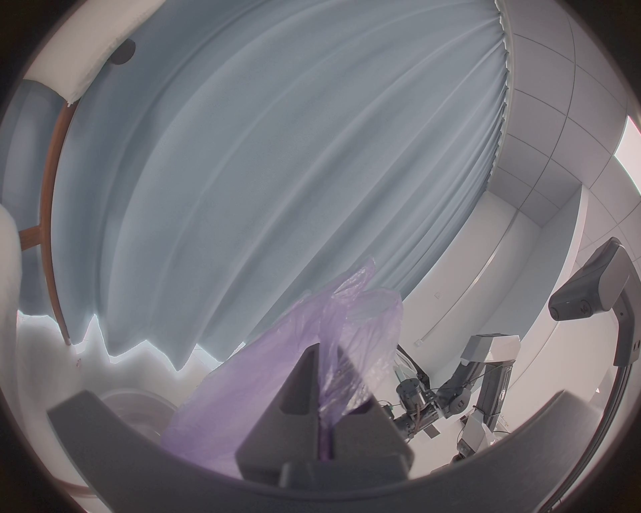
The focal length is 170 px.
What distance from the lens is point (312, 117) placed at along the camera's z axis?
0.870 feet

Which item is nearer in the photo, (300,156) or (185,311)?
(300,156)

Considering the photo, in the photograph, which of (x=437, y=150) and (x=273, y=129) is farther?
(x=437, y=150)

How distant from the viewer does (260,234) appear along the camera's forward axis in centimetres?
32.5

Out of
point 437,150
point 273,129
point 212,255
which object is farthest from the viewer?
point 437,150

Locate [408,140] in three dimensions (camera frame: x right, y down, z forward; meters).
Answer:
(0.239, -0.318, 0.383)

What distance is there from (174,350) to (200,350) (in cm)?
18.1

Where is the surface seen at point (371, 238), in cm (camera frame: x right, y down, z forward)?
(18.1, -6.7, 60.7)

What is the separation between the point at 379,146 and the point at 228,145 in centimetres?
35.5

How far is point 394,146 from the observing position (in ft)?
1.270

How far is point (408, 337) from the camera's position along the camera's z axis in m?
2.106

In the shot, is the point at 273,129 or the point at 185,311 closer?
the point at 273,129

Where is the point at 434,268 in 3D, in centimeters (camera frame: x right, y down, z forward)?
(157.0, 15.5, 211.5)

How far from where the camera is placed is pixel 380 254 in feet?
2.588

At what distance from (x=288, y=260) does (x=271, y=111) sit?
0.351m

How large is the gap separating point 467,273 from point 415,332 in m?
1.076

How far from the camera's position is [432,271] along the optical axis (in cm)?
212.2

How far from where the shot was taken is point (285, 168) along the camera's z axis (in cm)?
29.1

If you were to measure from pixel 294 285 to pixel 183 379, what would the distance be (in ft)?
1.733

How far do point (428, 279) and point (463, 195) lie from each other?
1322mm

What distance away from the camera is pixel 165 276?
13.23 inches

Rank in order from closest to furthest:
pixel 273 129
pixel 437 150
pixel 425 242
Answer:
pixel 273 129 → pixel 437 150 → pixel 425 242

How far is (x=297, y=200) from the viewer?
0.431 m
